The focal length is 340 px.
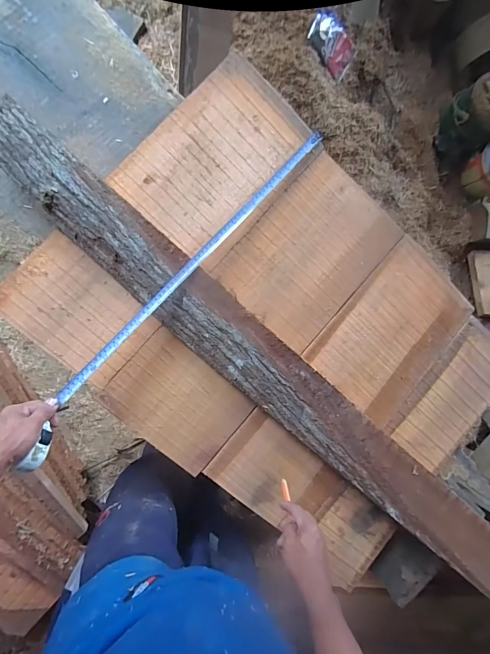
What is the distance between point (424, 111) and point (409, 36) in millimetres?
224

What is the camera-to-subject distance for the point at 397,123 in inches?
43.05

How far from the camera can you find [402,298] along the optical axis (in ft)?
2.347

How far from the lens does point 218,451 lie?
2.166 ft

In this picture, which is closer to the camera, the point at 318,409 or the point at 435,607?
the point at 318,409

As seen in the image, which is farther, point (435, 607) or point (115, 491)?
point (435, 607)

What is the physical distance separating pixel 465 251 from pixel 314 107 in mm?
734

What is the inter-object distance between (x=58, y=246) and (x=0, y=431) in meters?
0.314

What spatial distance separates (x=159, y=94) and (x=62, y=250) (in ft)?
1.155

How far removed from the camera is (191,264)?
1.964 feet

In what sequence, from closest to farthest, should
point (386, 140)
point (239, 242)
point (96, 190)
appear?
point (96, 190) → point (239, 242) → point (386, 140)

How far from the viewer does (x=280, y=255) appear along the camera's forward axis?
67.0cm

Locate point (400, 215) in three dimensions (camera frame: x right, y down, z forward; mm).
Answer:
(513, -365, 1122)

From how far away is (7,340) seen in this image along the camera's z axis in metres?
1.052

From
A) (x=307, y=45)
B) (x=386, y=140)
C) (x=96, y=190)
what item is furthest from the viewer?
(x=386, y=140)

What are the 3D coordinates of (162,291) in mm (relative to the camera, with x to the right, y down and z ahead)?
(-142, -60, 583)

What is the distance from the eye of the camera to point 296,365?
64.5 cm

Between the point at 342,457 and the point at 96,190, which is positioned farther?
the point at 342,457

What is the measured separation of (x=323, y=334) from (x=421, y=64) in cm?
105.3

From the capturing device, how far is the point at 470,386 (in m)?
0.753

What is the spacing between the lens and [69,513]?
95.0 cm

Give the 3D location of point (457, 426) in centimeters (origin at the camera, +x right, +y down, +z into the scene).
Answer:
(46.9, 21.9, 75.2)

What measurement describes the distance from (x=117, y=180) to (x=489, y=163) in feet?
3.887
